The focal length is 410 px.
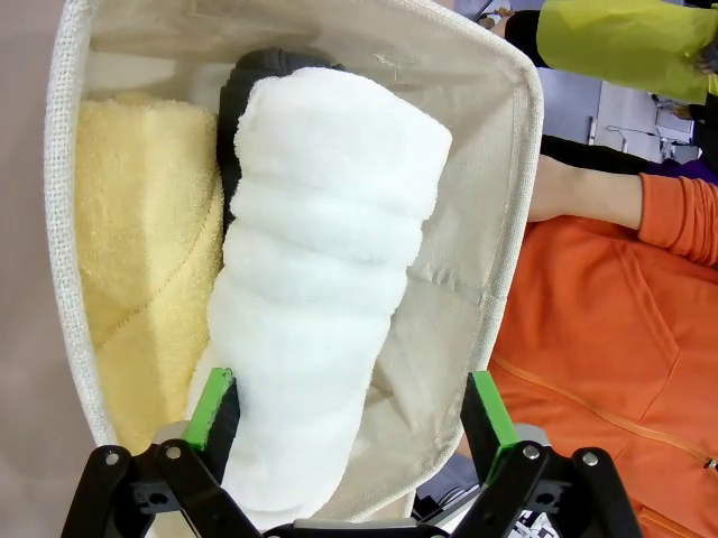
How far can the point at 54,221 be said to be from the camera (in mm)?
83

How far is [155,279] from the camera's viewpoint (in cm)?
16.3

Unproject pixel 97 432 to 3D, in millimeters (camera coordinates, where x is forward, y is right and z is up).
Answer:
(107, -86, -50)

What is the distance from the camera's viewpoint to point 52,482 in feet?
0.711

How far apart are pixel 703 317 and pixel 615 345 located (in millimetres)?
126

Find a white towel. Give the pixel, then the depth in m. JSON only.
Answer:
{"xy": [325, 258], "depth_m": 0.139}

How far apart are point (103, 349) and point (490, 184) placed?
8.87 inches

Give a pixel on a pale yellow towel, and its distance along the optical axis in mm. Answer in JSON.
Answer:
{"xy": [146, 258], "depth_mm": 158}

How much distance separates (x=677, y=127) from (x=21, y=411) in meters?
3.717

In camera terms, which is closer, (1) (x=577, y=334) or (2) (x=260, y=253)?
(2) (x=260, y=253)

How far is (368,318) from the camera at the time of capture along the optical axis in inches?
6.23

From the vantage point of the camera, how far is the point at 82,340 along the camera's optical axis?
0.320 ft

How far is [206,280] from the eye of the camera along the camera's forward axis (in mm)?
185

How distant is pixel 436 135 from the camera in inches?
5.74

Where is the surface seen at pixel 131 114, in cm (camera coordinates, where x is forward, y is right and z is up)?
(13.8, -9.3, 6.6)

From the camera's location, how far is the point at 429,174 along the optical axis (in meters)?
0.149

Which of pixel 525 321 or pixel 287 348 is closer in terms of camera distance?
pixel 287 348

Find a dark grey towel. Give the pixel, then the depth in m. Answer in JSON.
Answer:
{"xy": [251, 67], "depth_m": 0.178}

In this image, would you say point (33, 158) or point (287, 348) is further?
point (33, 158)

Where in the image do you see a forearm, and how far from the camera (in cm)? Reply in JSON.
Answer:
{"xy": [574, 186], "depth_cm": 46.0}

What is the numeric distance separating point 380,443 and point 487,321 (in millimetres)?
126
